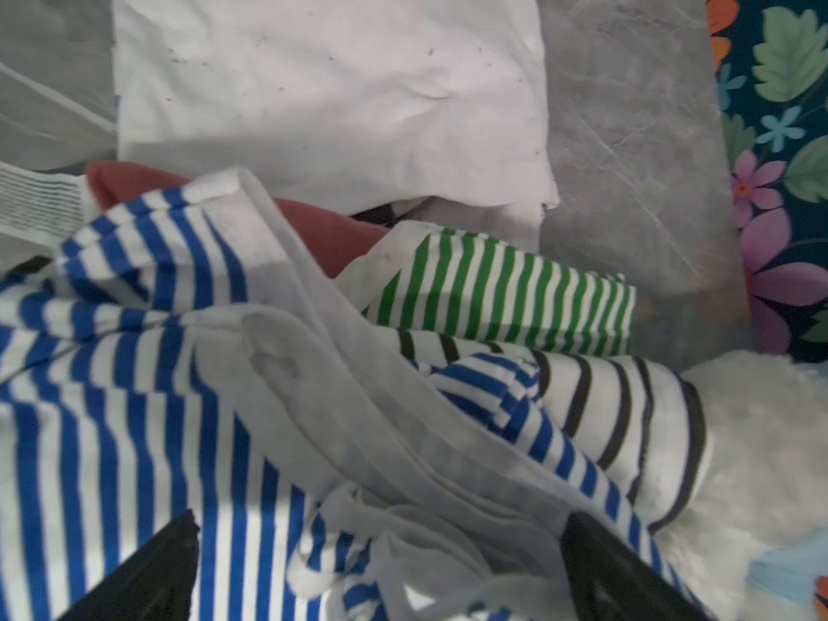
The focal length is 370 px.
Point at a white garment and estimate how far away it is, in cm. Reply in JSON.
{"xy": [375, 102], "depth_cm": 20.3}
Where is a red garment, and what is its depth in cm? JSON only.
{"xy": [339, 238], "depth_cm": 16.2}
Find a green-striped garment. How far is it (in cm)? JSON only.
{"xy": [471, 288], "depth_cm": 15.3}
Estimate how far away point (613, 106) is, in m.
0.278
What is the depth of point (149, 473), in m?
0.107
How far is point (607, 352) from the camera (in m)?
0.175
